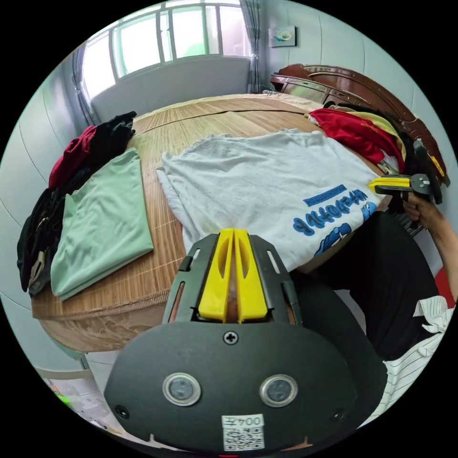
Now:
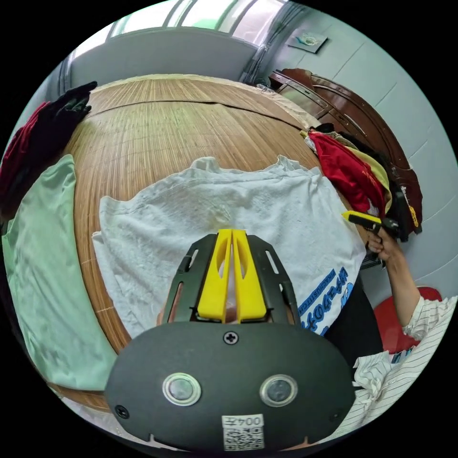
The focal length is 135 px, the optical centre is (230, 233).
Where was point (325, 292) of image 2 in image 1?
[337, 198]
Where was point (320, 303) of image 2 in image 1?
[333, 205]
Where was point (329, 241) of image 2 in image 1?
[333, 168]
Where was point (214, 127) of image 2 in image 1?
[228, 125]
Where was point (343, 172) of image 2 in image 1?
[346, 131]
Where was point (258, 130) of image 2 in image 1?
[263, 120]
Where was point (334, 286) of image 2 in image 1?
[348, 196]
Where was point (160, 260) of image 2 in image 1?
[196, 172]
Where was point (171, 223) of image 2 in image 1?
[203, 159]
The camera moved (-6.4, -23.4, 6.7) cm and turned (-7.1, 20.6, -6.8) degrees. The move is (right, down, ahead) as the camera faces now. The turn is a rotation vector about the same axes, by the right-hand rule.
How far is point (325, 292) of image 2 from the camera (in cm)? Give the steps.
In image 1: (337, 198)
Lens distortion: too large to triangulate
Depth by eye: about 25.3 cm
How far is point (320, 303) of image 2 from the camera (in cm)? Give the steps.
In image 1: (333, 205)
Lens distortion: too large to triangulate
Depth by eye: about 23.8 cm
